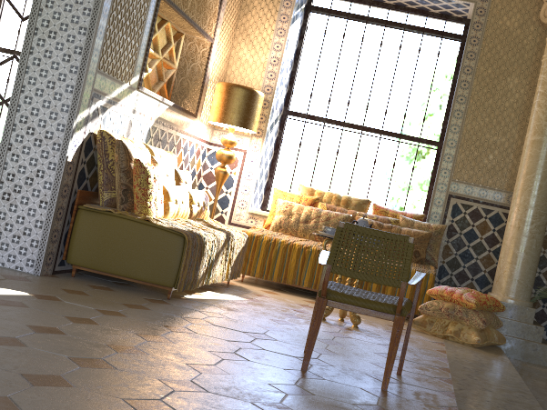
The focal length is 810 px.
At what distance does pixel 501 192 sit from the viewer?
12.3 metres

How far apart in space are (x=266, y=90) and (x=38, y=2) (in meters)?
5.20

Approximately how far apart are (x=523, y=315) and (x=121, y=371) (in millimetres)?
7606

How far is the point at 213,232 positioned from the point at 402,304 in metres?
3.56

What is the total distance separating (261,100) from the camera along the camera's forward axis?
40.0 ft

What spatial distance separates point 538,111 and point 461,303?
330cm

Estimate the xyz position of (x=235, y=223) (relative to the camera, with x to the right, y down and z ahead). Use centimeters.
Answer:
(-61, 29, 1306)

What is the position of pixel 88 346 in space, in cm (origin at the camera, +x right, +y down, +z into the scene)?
(-125, 97, 563)

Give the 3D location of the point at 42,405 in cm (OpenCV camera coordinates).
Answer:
(-114, 100, 413)

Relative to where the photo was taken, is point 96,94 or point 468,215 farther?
point 468,215

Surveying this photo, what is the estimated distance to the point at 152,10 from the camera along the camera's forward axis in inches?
379

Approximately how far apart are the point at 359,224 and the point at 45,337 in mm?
4646

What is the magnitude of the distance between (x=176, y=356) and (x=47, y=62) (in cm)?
385

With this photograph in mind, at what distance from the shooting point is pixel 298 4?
1323 cm

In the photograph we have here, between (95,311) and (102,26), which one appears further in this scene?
(102,26)

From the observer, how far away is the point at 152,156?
9508mm

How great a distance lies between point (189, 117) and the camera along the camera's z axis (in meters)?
11.9

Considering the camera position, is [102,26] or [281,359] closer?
[281,359]

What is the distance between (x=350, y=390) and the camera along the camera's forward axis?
5.93 meters

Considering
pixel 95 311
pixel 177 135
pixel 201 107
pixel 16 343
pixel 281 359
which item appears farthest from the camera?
pixel 201 107

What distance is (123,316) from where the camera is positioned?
7025mm

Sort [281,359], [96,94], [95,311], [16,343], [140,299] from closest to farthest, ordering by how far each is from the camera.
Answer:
[16,343], [281,359], [95,311], [140,299], [96,94]

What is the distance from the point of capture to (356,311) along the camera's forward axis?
21.1 feet
